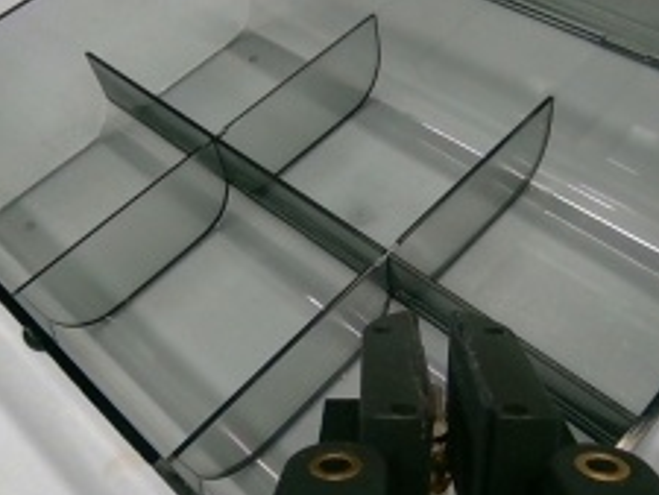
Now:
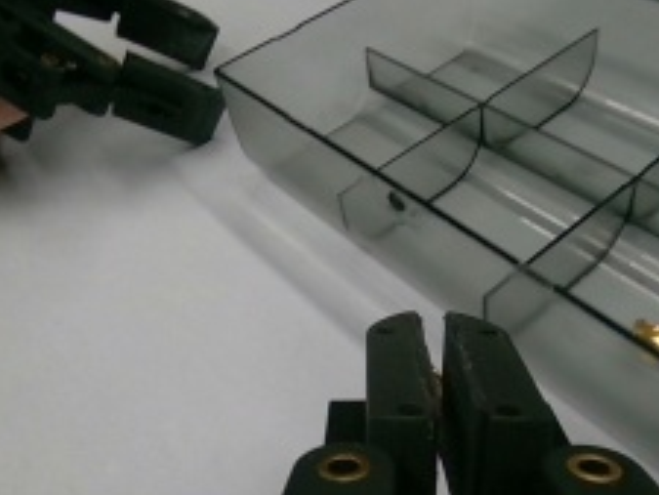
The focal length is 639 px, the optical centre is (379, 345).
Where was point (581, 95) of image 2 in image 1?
[370, 96]
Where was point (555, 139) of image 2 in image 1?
[335, 162]
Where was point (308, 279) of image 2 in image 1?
[16, 386]
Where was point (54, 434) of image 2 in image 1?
out of view
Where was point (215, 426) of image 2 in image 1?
out of view
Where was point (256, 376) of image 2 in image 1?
out of view
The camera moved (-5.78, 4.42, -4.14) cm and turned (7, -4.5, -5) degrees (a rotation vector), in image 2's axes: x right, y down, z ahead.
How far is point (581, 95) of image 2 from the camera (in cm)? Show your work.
In image 1: (370, 96)
Lens distortion: small
Corrected for the turn = (370, 96) rotated by (-7, 4.5, 5) degrees = (437, 184)
Shift in x = 437 - 581 = -144 px
Pixels from centre = 437 - 379 = 58 px
Depth = (focal length × move right - pixels from centre × move ahead) / shift = (639 × (-5.78) - 58 × (-4.14)) / (-144) = (-3693.42 - (-240.12)) / (-144) = -3453.3 / (-144) = 24.0 cm
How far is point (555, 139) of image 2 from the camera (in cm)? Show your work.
In image 1: (335, 162)
Lens distortion: small
Corrected for the turn = (335, 162) rotated by (-7, 4.5, 5) degrees = (398, 243)
Shift in x = 398 - 555 = -157 px
Pixels from centre = 398 - 379 = 19 px
Depth = (focal length × move right - pixels from centre × move ahead) / shift = (639 × (-5.78) - 19 × (-4.14)) / (-157) = (-3693.42 - (-78.66)) / (-157) = -3614.76 / (-157) = 23.0 cm
